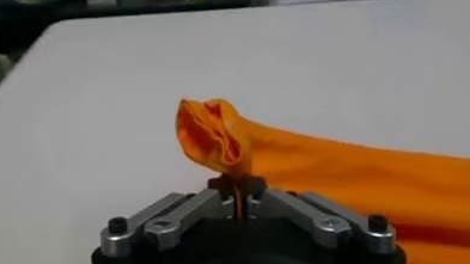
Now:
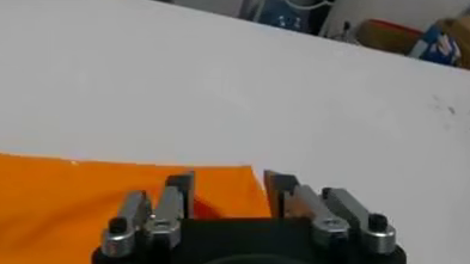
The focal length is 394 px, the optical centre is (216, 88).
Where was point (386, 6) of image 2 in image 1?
out of view
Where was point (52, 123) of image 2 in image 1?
[261, 116]
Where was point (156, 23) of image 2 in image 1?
[299, 21]
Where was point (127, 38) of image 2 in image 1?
[283, 39]
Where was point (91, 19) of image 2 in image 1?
[243, 33]
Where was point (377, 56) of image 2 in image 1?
out of view
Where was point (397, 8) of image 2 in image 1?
out of view
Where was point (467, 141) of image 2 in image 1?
out of view
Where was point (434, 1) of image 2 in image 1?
out of view
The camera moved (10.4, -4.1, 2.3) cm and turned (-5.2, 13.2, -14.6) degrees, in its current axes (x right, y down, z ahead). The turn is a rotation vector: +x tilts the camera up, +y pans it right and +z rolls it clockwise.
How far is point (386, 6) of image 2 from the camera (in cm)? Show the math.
Same point in image 1: out of view, so can't triangulate
Depth by eye ~ 220.0 cm
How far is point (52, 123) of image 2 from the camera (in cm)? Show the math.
Same point in image 1: (261, 116)
Lens distortion: small
Without the rotation = (261, 116) rotated by (5.2, -13.2, 14.6) degrees = (167, 79)
Shift in x = 167 - 52 = 115 px
Pixels from centre = 167 - 216 = -49 px
Depth = (focal length * move right - pixels from centre * move ahead) / shift = (394 * 10.4 - (-49) * 2.3) / 115 = (4097.6 - (-112.7)) / 115 = 4210.3 / 115 = 36.6 cm
